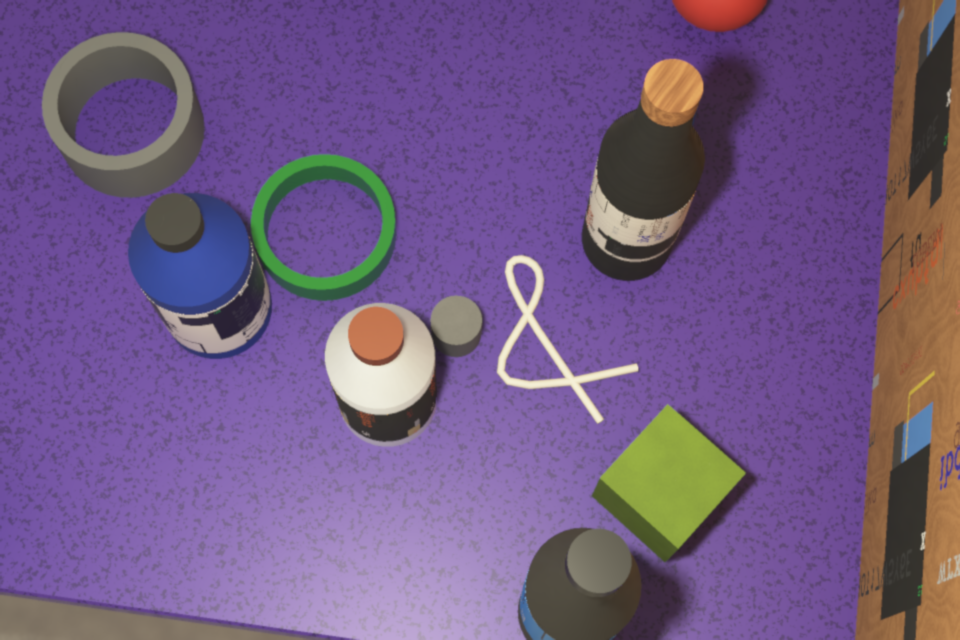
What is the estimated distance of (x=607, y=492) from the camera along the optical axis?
3.012 ft

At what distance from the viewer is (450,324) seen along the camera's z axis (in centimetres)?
96.1

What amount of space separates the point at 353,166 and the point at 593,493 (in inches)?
10.21

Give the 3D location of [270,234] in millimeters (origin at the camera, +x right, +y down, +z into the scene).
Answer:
(-137, -56, 1008)

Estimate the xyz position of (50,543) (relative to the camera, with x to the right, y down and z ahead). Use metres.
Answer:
(-0.264, 0.137, 0.949)

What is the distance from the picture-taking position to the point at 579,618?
2.552 ft

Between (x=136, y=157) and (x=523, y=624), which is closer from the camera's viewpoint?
(x=523, y=624)

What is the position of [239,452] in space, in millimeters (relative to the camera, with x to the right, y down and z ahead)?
(-150, 83, 967)

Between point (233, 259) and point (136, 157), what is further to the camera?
point (136, 157)

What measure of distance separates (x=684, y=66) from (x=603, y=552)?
0.253 metres

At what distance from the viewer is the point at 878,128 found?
3.393ft

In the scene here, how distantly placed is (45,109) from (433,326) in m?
0.283

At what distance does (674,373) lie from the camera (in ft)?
3.230

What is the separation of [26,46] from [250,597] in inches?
15.91

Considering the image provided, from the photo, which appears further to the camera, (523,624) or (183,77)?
(183,77)

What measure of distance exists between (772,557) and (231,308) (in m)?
0.363

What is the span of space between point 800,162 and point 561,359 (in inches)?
8.33

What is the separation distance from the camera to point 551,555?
2.593 feet

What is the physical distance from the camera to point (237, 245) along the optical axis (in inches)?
34.51

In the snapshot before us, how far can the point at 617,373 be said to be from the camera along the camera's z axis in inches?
38.55

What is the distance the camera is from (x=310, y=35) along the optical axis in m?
1.049
